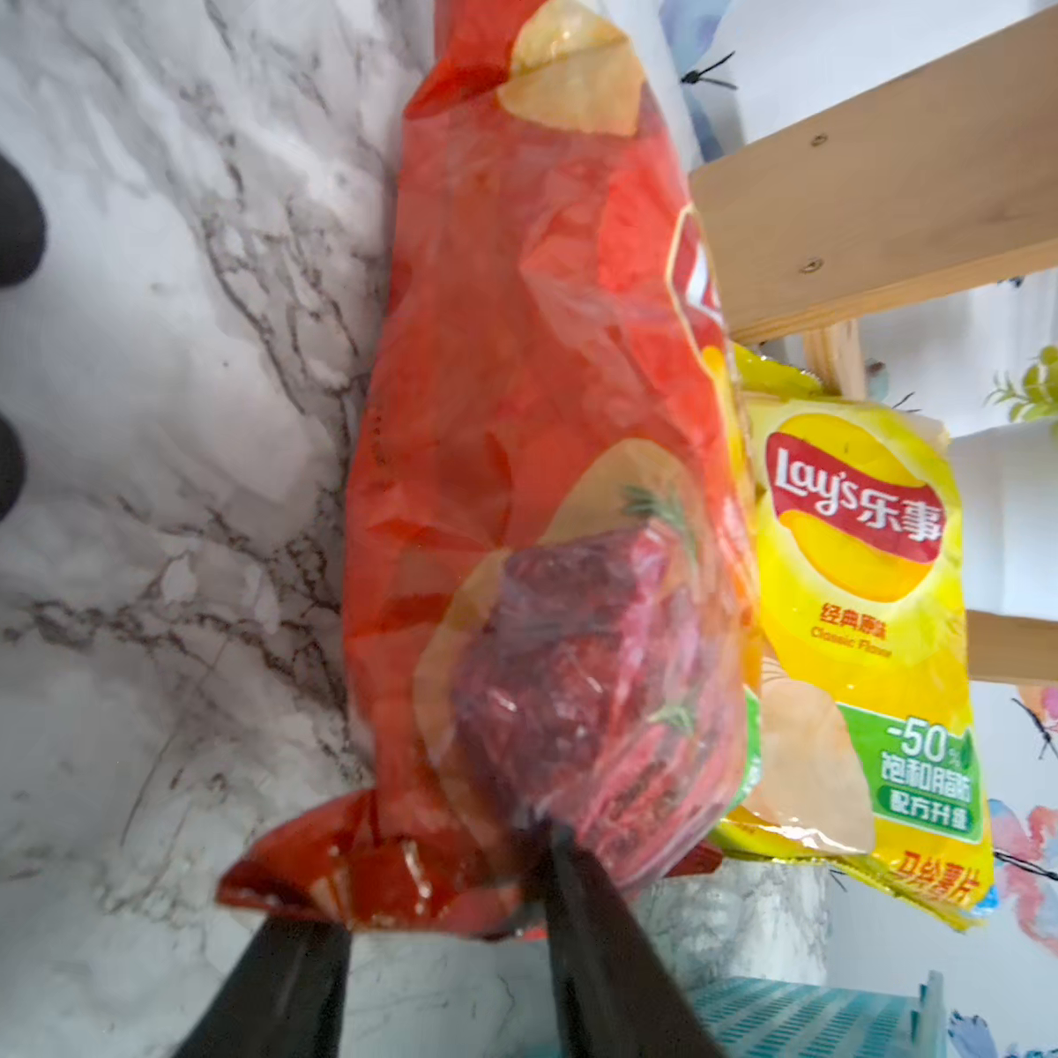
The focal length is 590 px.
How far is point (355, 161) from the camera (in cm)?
14.4
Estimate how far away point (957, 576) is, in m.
0.217
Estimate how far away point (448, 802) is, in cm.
8.1
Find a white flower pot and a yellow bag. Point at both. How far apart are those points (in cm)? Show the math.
White flower pot: pixel (1042, 497), depth ≈ 34.4 cm
Yellow bag: pixel (866, 795), depth ≈ 19.9 cm
Gap in the image plane ≈ 23.0 cm
Depth gap = 34.4 - 19.9 = 14.5 cm
Total distance = √(gap in the image plane² + depth gap²) = √(23.0² + 14.5²) = 27.2 cm
